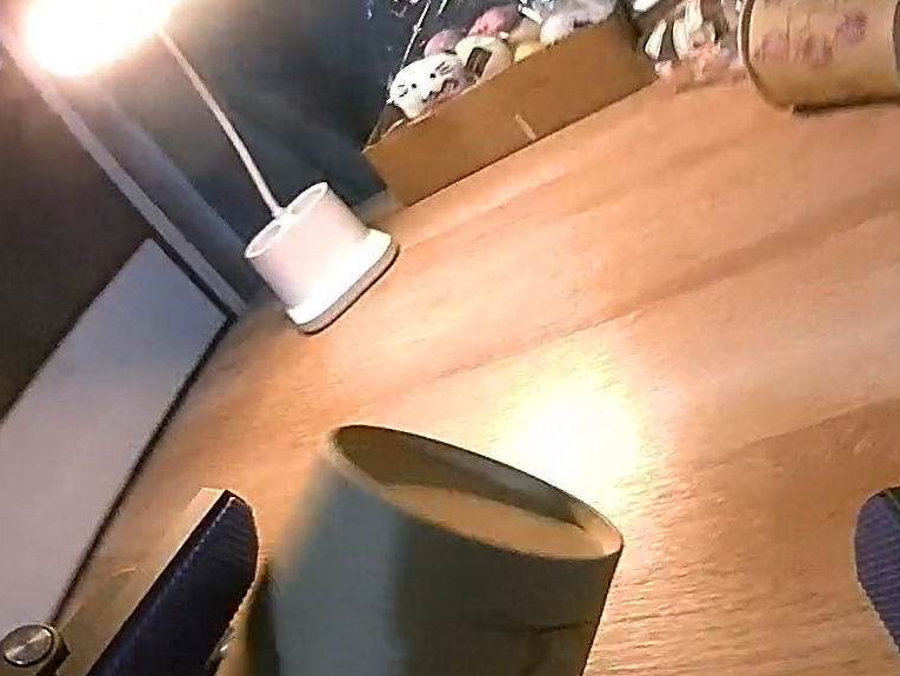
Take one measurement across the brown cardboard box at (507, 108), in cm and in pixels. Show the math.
Actual size: about 6.1 cm
Endpoints: (492, 77), (525, 144)
Size in pixels = sqrt((525 - 492)^2 + (144 - 77)^2) = 75 px
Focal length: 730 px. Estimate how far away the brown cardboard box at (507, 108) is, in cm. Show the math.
Distance from the camera = focal length * actual size / size in pixels = 730 * 6.1 / 75 = 59.4 cm
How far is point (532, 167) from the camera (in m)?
0.551
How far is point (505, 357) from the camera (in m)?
0.372
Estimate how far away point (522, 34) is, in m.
0.572
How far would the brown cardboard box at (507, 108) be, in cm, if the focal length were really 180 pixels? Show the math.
Distance from the camera = focal length * actual size / size in pixels = 180 * 6.1 / 75 = 14.6 cm
